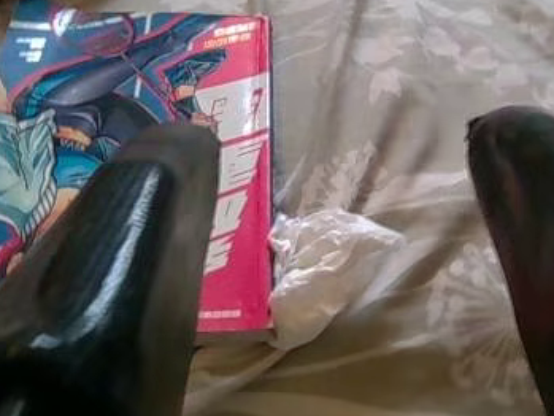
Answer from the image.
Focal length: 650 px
Prompt: In the actual world, the small crumpled white scrap at (323, 261) is how far from the surface at (489, 204) in centimetres? Answer in JSON.
Response: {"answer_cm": 17}

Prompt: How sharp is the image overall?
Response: Somewhat soft and blurry

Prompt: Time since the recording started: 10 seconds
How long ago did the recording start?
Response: The recording started 10 seconds ago.

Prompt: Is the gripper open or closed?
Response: The gripper is open, with a wide gap between its two fingers.

Prompt: Estimate the distance from the camera to the surface at (216, 337). Report lengths in centimetres. Answer in JSON.
Response: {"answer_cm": 27}

Prompt: From the camera's point of view, is the surface at (502, 132) or the small crumpled white scrap at (323, 261) farther away? Answer in JSON.
Response: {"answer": "small crumpled white scrap at (323, 261)"}

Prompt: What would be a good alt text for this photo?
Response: Two dark gripper fingers above a colourful illustrated book and a crumpled white tissue on patterned fabric.

